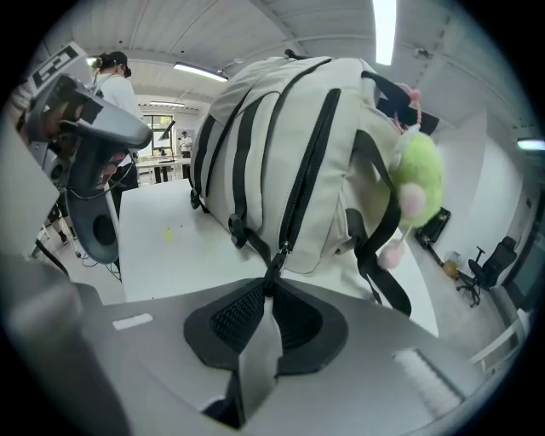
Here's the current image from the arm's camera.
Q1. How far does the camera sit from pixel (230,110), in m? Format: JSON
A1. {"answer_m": 0.15}

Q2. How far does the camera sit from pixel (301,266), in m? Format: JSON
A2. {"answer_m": 0.13}

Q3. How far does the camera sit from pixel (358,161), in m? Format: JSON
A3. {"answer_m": 0.10}

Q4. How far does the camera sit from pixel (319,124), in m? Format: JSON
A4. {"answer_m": 0.10}

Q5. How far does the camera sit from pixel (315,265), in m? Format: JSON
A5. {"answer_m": 0.13}

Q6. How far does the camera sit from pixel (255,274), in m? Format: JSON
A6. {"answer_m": 0.14}

